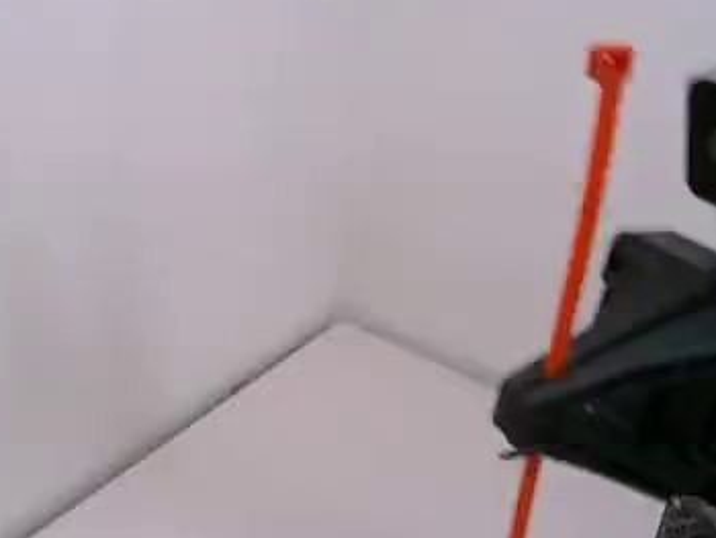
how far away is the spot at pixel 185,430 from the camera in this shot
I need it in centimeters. 81.9
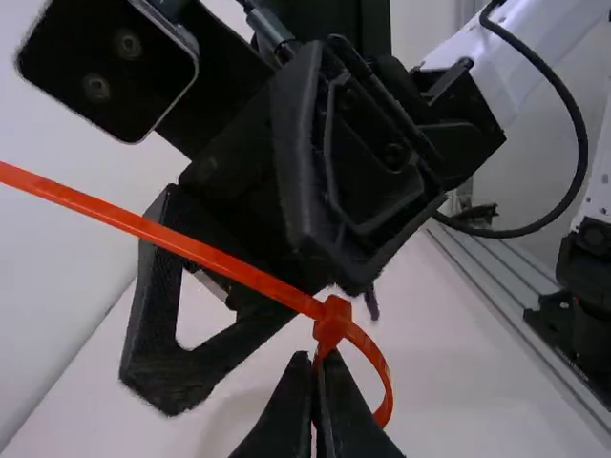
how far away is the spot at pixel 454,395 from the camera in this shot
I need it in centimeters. 44.0
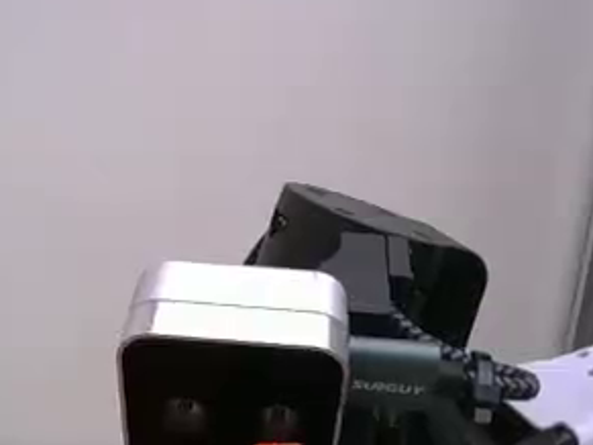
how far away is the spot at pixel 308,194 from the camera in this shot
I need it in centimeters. 26.2
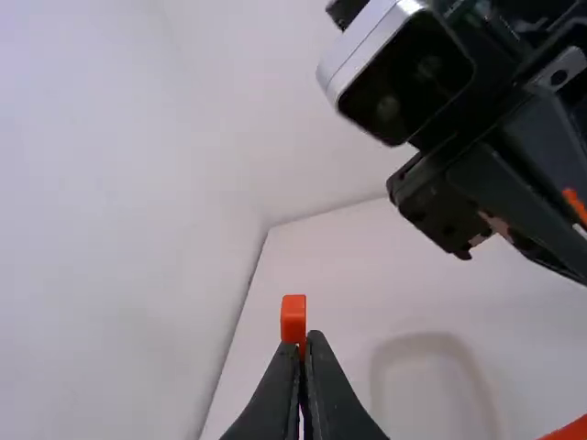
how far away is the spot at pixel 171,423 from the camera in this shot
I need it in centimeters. 49.0
